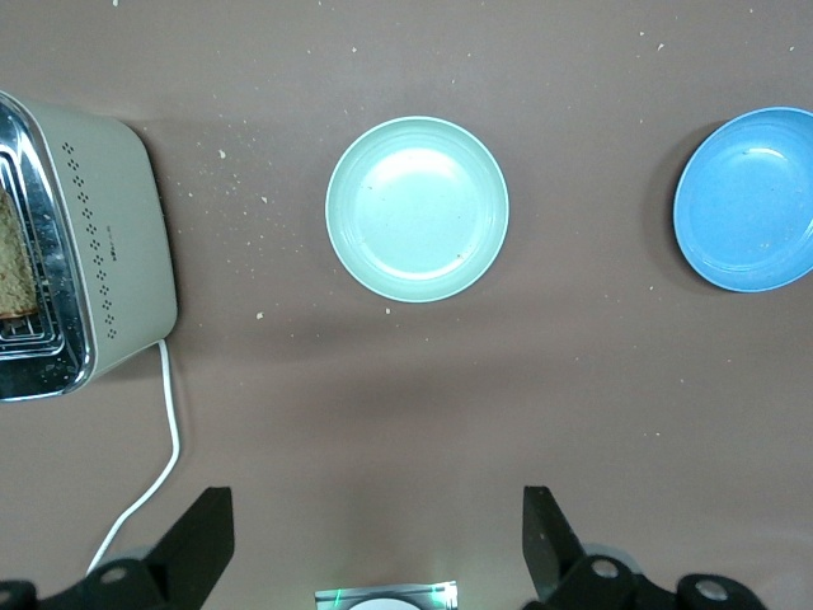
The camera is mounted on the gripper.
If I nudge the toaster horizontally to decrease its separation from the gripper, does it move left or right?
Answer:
right
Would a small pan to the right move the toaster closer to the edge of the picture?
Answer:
yes
